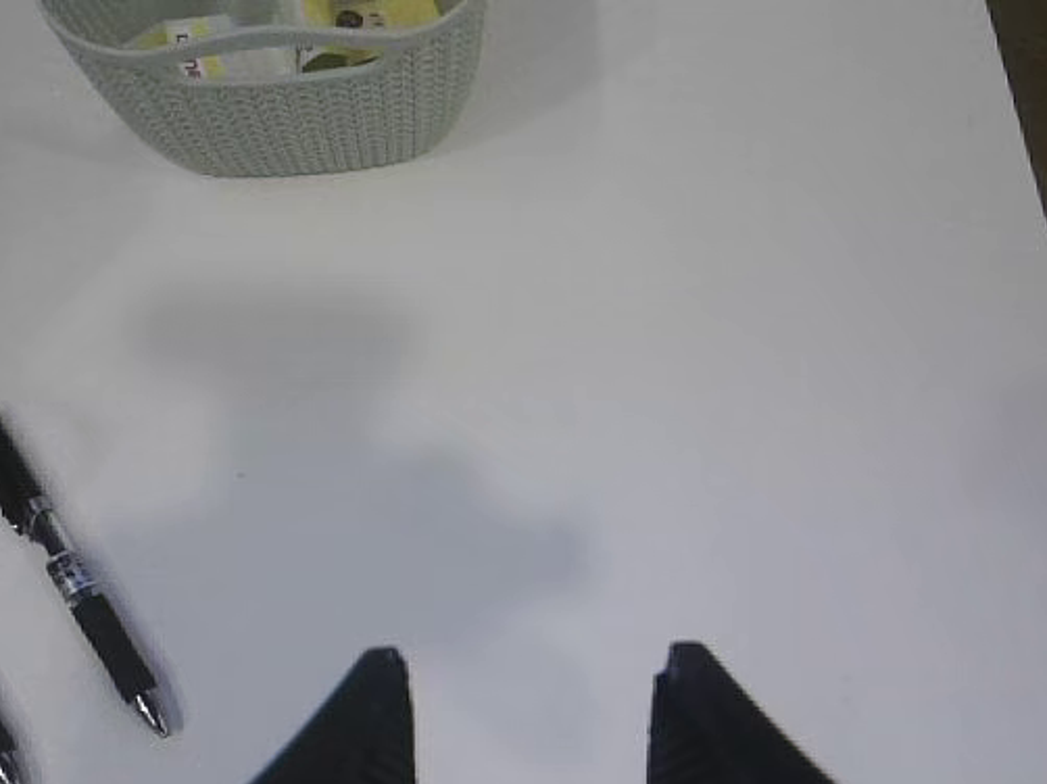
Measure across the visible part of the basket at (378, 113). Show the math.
True size: about 13.0 cm
Edges: (96, 88), (470, 88)
Apparent size = 470 - 96 = 374 px
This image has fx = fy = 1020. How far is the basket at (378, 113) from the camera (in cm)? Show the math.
Distance = focal length * true size / apparent size = 1020 * 13.0 / 374 = 35.5 cm
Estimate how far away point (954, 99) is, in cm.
44.0
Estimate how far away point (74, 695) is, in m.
0.35
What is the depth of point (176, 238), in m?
0.41
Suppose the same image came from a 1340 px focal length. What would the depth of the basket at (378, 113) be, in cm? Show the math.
Distance = focal length * true size / apparent size = 1340 * 13.0 / 374 = 46.6 cm
